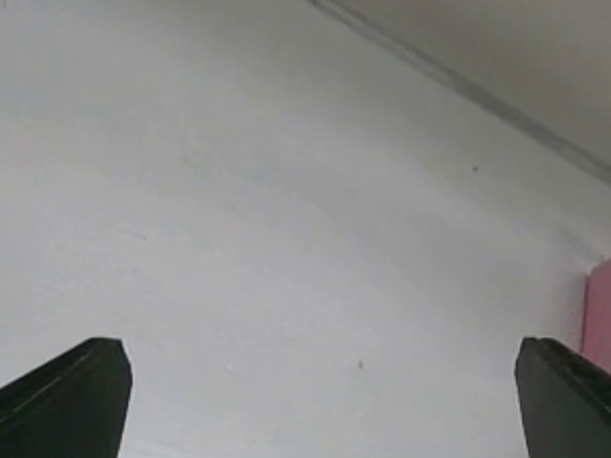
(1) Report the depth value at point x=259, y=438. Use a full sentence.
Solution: The camera sees point x=259, y=438 at a depth of 15.5 inches.
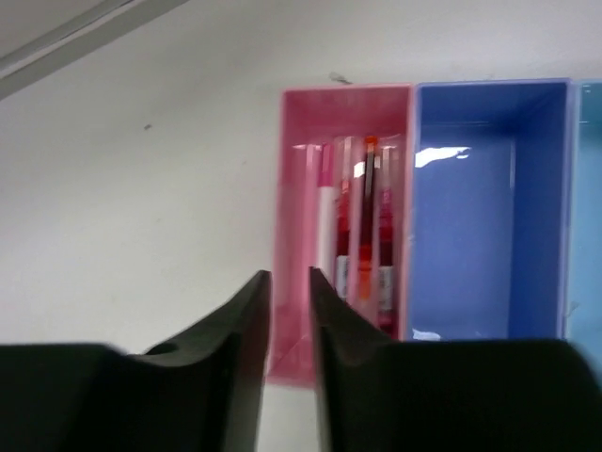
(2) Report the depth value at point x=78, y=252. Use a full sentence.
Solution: The camera sees point x=78, y=252 at a depth of 12.6 inches.
